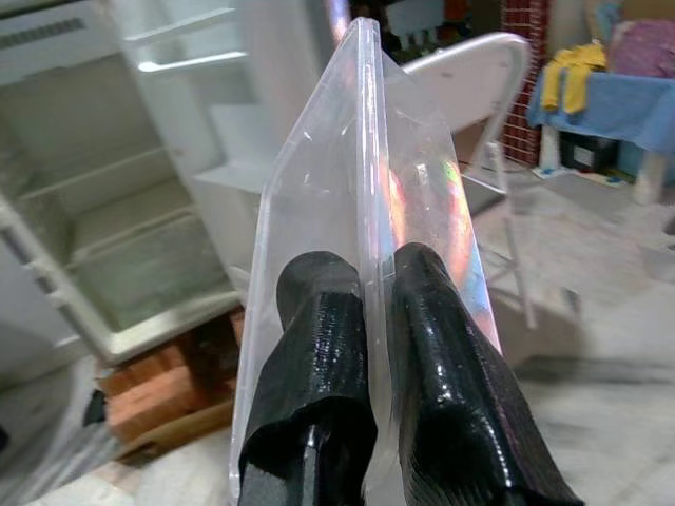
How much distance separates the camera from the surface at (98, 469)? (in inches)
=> 41.0 inches
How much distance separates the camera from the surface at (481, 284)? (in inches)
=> 5.2 inches
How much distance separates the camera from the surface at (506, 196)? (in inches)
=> 36.3 inches
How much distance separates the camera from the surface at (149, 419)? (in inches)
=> 39.6 inches
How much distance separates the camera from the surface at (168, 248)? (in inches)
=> 41.2 inches
